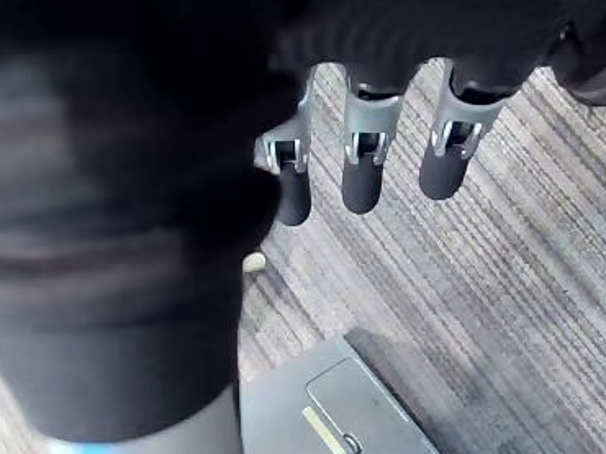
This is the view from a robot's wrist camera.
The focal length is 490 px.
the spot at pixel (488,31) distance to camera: 0.08 m
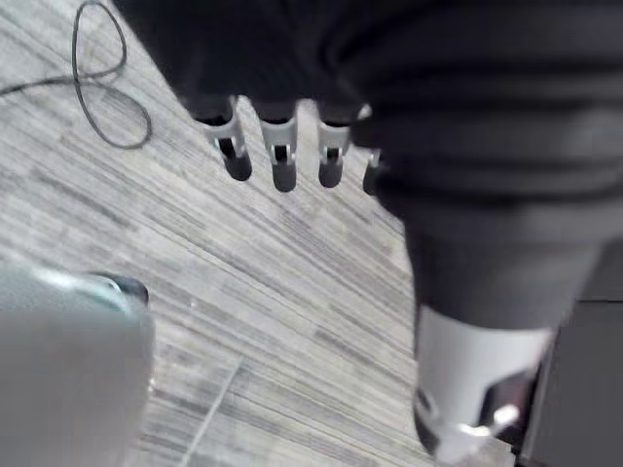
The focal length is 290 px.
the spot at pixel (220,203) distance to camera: 0.67 m
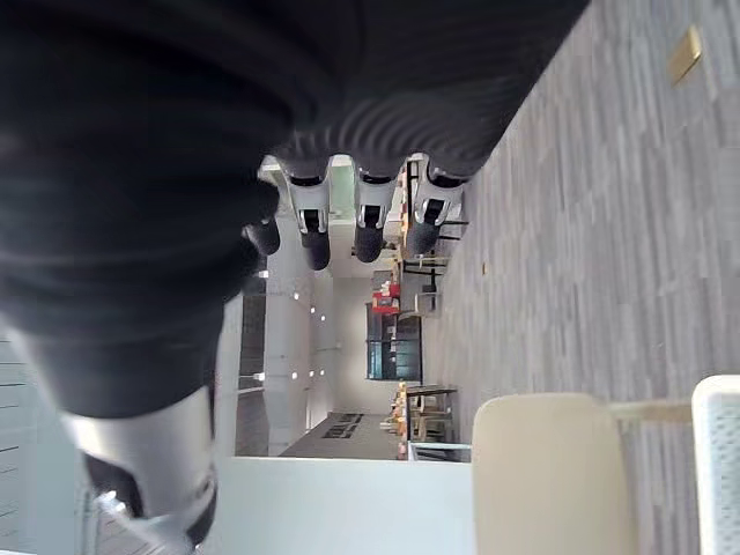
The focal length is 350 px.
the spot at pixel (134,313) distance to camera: 0.06 m
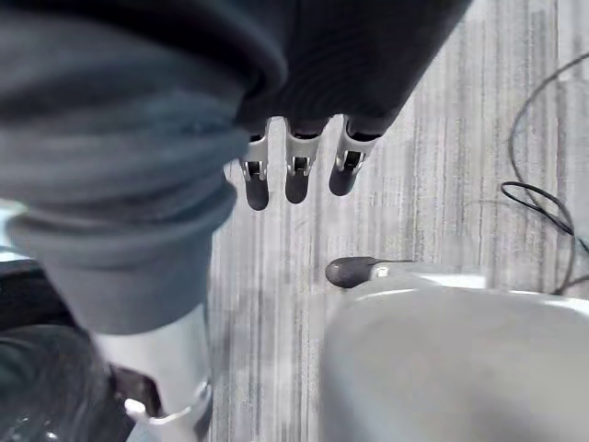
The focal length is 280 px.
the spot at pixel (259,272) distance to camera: 0.70 m
